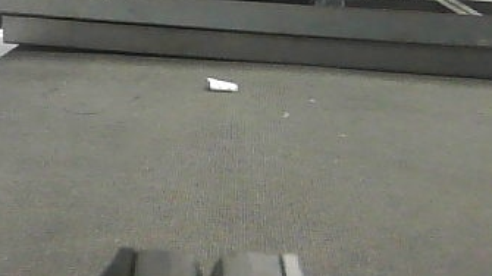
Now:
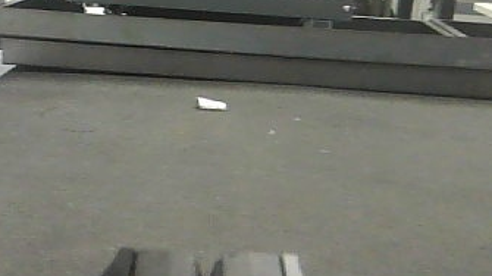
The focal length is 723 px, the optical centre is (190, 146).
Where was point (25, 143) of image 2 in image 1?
[27, 126]
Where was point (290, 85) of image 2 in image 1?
[303, 66]
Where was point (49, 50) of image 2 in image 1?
[52, 29]
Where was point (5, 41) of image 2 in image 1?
[6, 19]
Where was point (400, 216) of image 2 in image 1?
[425, 205]
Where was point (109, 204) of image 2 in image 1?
[115, 192]
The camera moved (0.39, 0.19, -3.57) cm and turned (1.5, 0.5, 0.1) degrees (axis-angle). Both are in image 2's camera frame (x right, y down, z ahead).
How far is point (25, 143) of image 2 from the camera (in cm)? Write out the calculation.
In image 1: (27, 126)
Lens distortion: small
Without the rotation = (27, 126) rotated by (-1.5, -0.5, -0.1) degrees = (20, 145)
Parallax in x = 20 - 25 = -5 px, too small to triangulate
Estimated depth ~ 71.0 cm
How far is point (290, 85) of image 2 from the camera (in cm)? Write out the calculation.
In image 1: (303, 66)
Lens distortion: small
Without the rotation = (303, 66) rotated by (-1.5, -0.5, -0.1) degrees = (296, 85)
Parallax in x = 296 - 290 = 6 px, too small to triangulate
Estimated depth ~ 97.8 cm
